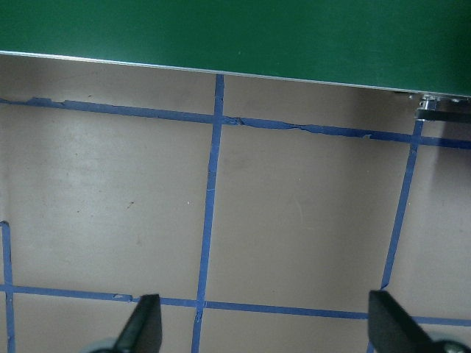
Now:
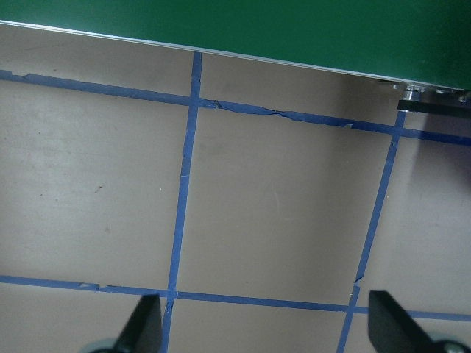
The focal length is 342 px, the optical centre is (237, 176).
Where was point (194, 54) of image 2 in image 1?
[217, 76]
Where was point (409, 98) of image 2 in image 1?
[425, 108]
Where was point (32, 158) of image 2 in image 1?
[69, 177]
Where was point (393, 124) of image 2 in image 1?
[411, 133]
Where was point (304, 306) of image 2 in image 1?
[330, 314]
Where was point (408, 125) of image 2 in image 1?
[426, 133]
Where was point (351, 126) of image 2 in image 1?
[369, 136]
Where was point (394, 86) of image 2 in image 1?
[410, 96]
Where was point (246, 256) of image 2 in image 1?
[272, 265]
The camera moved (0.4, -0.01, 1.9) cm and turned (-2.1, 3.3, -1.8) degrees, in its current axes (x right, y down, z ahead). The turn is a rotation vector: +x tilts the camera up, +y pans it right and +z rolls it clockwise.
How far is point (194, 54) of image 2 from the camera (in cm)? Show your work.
Same point in image 1: (217, 76)
Lens distortion: small
Corrected for the turn = (217, 76) rotated by (2.1, -3.3, 1.8) degrees = (200, 61)
Parallax in y = 61 − 54 = 7 px, too small to triangulate
Depth by eye ≈ 36.4 cm
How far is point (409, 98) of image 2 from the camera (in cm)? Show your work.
Same point in image 1: (425, 108)
Lens distortion: small
Corrected for the turn = (425, 108) rotated by (2.1, -3.3, 1.8) degrees = (404, 103)
Parallax in x = 404 − 409 = -5 px, too small to triangulate
Depth by eye ≈ 35.4 cm
